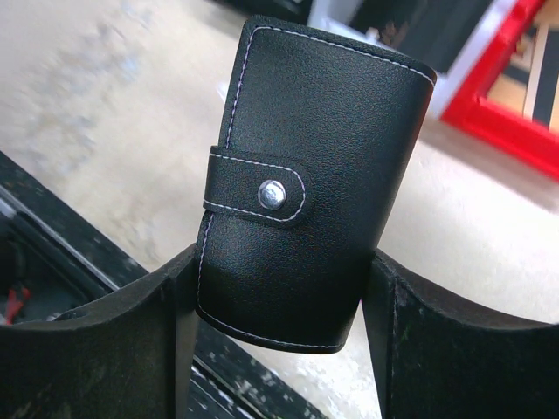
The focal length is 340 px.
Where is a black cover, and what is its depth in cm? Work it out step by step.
Location: (323, 102)
Endpoints: (257, 343), (343, 38)
Apparent size = √((343 - 257)² + (343 - 38)²) = 317 px
True size ≈ 10.3 cm
Distance from the camera = focal length · true size / apparent size = 340 · 10.3 / 317 = 11.0 cm
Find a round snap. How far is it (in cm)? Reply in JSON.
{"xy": [271, 191], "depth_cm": 10.6}
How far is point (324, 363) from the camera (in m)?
0.282
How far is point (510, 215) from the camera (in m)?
0.265
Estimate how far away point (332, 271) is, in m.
0.113
